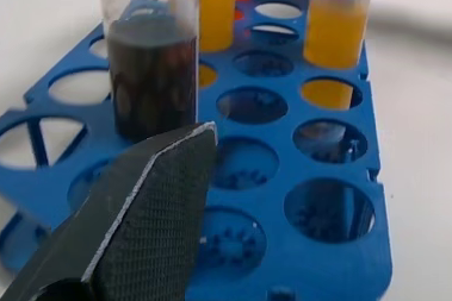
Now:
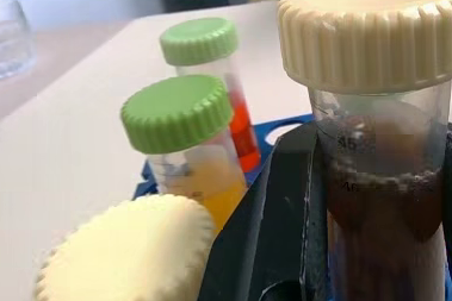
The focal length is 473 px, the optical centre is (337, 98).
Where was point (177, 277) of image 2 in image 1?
out of view
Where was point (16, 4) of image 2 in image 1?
out of view
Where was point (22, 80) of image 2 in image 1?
out of view
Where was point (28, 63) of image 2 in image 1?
out of view
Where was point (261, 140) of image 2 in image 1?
out of view
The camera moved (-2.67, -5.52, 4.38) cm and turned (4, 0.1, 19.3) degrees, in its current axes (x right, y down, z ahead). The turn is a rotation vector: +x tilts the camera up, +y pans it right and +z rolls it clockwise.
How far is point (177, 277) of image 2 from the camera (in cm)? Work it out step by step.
In image 1: out of view, so can't triangulate
Estimated depth ≈ 8.9 cm
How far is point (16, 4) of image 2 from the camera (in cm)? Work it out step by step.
In image 1: out of view, so can't triangulate
Estimated depth ≈ 58.5 cm
